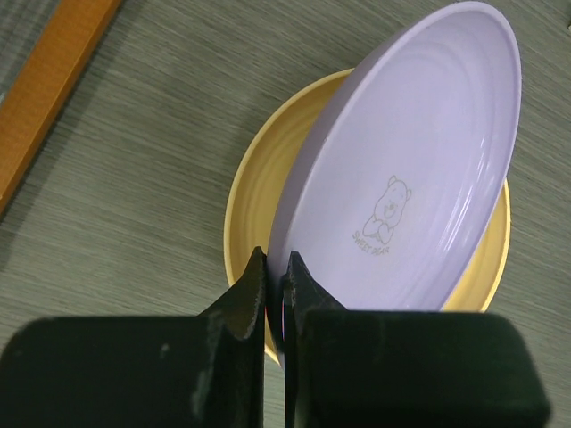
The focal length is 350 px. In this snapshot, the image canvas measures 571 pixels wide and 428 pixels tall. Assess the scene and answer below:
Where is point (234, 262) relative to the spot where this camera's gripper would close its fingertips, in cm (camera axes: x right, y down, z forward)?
(-2.5, 0.7, 4.0)

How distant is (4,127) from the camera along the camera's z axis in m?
0.169

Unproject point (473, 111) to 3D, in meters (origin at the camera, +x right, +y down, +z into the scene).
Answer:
(0.104, -0.059, 0.194)

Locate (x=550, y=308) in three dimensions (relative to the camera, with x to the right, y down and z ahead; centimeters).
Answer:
(22.6, 7.9, 29.7)

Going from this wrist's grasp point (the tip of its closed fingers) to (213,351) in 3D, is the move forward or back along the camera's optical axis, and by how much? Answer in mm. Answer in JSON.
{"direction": "back", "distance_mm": 111}

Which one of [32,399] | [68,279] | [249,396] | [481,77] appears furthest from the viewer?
[68,279]

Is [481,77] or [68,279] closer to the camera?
[481,77]

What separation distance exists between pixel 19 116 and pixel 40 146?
2.6 cm

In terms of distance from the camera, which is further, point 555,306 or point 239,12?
point 555,306

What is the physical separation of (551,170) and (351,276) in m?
0.218

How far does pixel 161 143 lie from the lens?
209 mm

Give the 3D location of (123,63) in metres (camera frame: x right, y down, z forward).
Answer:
(-0.094, -0.088, 0.200)

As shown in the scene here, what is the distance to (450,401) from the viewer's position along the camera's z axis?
0.097 feet

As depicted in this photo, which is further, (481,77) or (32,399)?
(481,77)

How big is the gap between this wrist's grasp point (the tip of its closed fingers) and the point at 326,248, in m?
0.031

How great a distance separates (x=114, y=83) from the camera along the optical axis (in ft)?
0.656

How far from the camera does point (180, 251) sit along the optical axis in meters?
0.217

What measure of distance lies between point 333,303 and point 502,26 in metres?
0.147

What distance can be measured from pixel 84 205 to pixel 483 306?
265 mm

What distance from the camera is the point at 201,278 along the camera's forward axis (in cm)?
22.2

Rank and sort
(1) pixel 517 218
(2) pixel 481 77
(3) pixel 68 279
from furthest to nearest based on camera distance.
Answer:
(1) pixel 517 218 → (3) pixel 68 279 → (2) pixel 481 77

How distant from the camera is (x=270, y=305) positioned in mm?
123

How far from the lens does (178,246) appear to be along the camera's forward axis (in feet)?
0.710

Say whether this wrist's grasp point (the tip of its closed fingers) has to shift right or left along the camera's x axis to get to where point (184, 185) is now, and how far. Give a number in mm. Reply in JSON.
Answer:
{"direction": "left", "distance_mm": 59}

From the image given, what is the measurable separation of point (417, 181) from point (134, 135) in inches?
6.57

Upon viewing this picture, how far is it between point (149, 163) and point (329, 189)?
11.6cm

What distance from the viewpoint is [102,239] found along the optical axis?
0.205 meters
